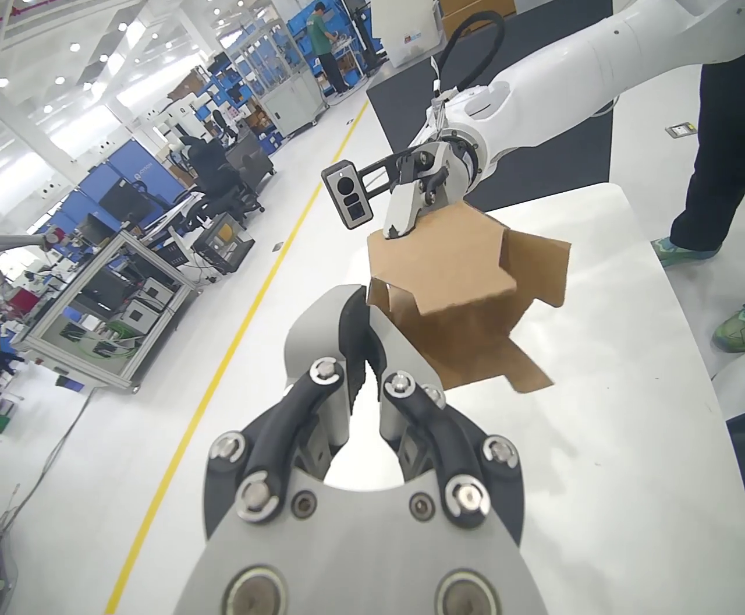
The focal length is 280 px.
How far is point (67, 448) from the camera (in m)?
2.471
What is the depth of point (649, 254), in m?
0.392
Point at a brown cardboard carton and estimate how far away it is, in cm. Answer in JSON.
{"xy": [456, 285], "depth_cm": 13.5}
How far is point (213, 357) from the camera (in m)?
2.100
